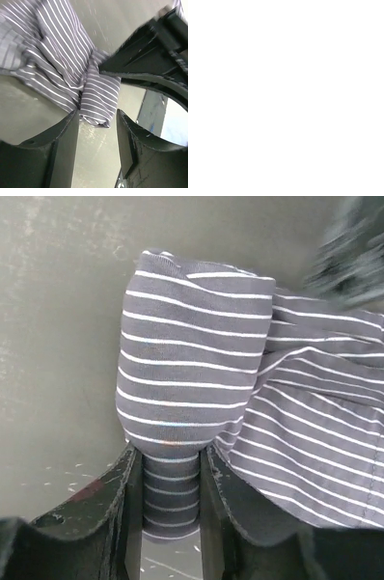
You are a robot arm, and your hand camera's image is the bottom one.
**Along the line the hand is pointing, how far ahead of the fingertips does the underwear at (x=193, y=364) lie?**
9 millimeters.

